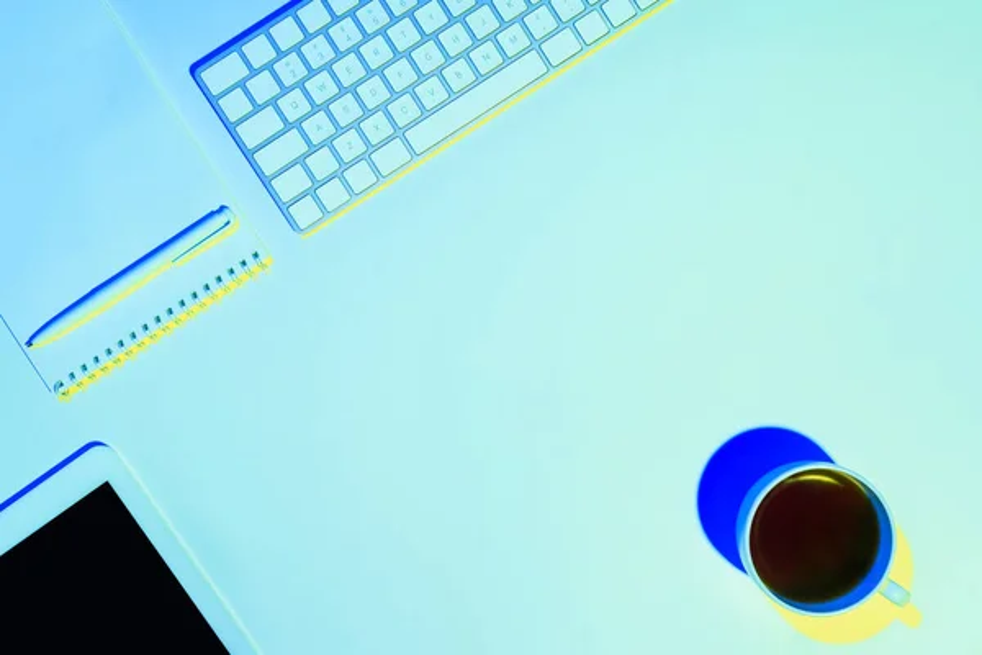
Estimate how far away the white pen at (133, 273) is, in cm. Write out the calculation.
Opposite edges: (27, 348), (233, 214)
Actual span across the line of sight ≈ 20.2 cm
Span in pixels = √((233 - 27)² + (348 - 214)²) = 246 px
Focal length ≈ 880 px
Depth = focal length · actual span / span in pixels = 880 · 20.2 / 246 = 72.3 cm
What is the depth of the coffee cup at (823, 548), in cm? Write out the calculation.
Opposite edges: (735, 537), (897, 537)
Actual span across the line of sight ≈ 13.2 cm
Span in pixels = 897 - 735 = 162 px
Depth = focal length · actual span / span in pixels = 880 · 13.2 / 162 = 71.7 cm
